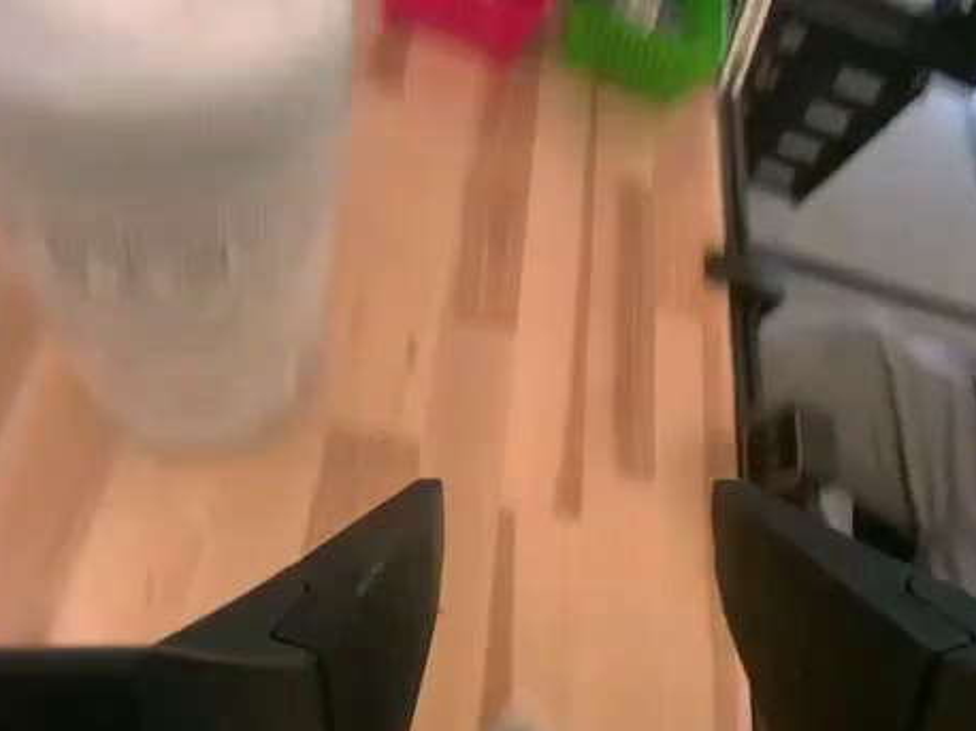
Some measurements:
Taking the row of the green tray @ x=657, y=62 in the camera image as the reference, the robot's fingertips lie below it.
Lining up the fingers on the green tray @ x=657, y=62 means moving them 7.8 cm right and 10.6 cm up.
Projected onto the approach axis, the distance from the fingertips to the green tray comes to 42.3 cm.
